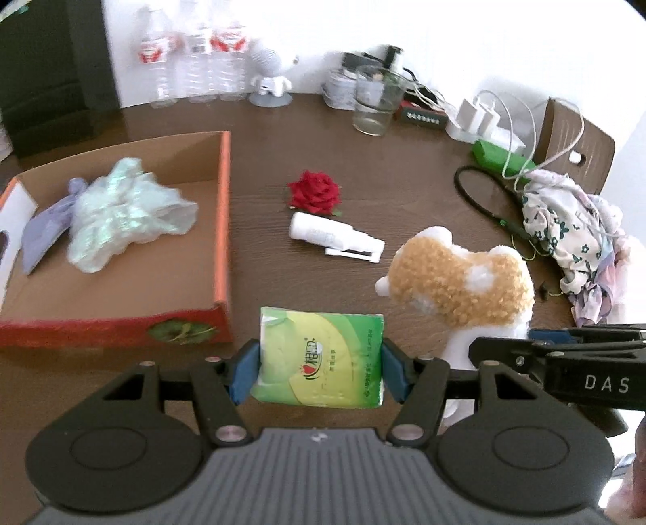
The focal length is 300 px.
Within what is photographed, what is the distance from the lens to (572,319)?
12.57 inches

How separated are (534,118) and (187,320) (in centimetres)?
91.1

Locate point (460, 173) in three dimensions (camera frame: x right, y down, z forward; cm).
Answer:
(23.7, -16.8, 45.5)

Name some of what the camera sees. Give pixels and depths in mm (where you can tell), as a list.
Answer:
- green box (501, 155): 473 mm
- green tissue pack (320, 357): 138 mm
- glass cup (377, 101)
- orange cardboard box (224, 225): 235 mm
- crumpled pale green plastic bag (124, 213): 256 mm
- red fabric rose (315, 192): 325 mm

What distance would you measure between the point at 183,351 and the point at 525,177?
60.9 cm

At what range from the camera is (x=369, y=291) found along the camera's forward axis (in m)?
0.300

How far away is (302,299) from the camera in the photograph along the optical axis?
0.934 ft

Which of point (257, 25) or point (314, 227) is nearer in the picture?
point (314, 227)

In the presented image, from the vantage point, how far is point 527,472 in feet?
0.128

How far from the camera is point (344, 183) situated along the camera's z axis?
15.26 inches

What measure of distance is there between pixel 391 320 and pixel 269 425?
0.488 ft

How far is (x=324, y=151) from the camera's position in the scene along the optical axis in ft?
1.396

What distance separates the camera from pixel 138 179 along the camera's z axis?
281 millimetres

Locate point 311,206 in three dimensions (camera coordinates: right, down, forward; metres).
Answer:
(-0.011, -0.073, 0.332)

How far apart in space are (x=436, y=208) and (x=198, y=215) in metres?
0.307

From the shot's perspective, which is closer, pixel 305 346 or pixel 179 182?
pixel 305 346

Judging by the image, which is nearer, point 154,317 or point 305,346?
point 305,346

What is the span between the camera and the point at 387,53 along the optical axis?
47.3 cm
